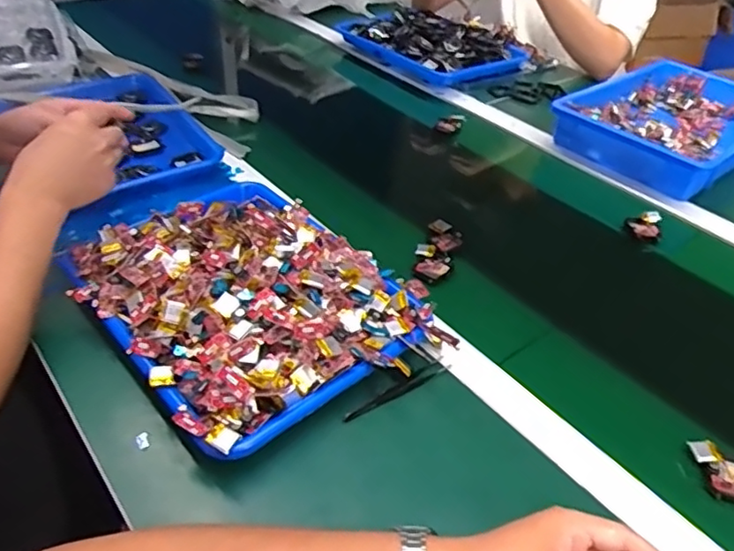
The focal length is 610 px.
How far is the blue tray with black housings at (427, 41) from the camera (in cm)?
115.0
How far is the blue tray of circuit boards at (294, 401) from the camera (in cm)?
60.7
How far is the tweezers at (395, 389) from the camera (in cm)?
56.3
